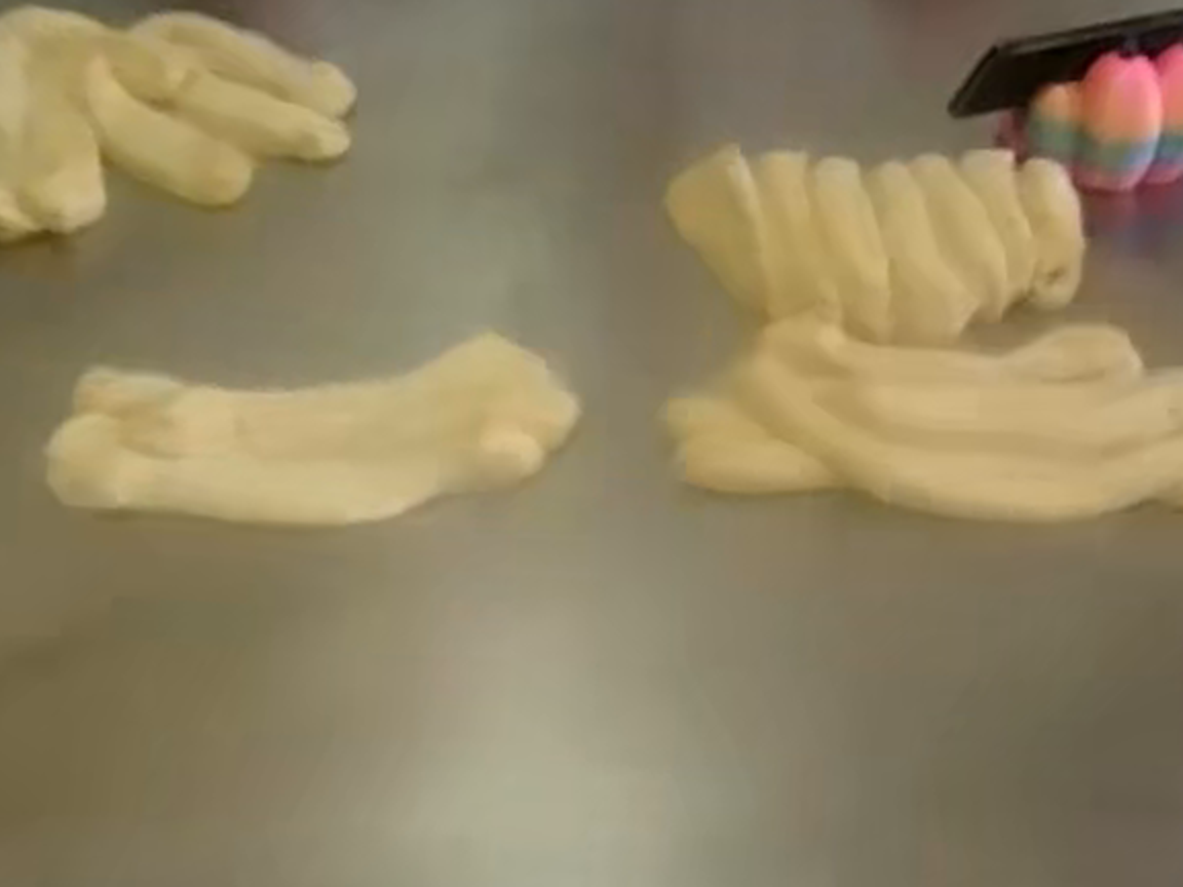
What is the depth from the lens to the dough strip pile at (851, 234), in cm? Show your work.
Edge pixels: (685, 242), (1088, 245)
Actual size parallel to the image plane ≈ 19.7 cm
Size in the image = sqrt((1088 - 685)^2 + (245 - 242)^2) = 403 px
Focal length ≈ 1590 px
Distance = focal length * actual size / size in the image = 1590 * 19.7 / 403 = 77.7 cm
